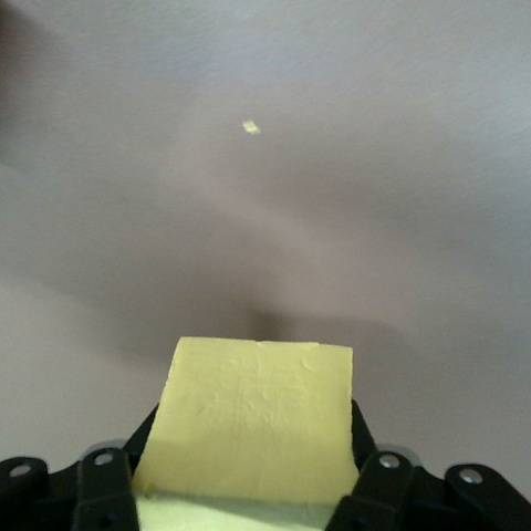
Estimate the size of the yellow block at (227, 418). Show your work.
Real size ~ 5.8 cm
Endpoints: (157, 414), (350, 426)
Size in pixels = sqrt((350 - 157)**2 + (426 - 414)**2) = 193 px
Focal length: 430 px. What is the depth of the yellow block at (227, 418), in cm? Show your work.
Depth = focal length * real size / size in pixels = 430 * 5.8 / 193 = 12.9 cm
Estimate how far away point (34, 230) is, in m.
0.195
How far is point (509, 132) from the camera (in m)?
0.159
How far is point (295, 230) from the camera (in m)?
0.184
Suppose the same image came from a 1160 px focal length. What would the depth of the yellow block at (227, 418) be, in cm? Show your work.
Depth = focal length * real size / size in pixels = 1160 * 5.8 / 193 = 34.9 cm
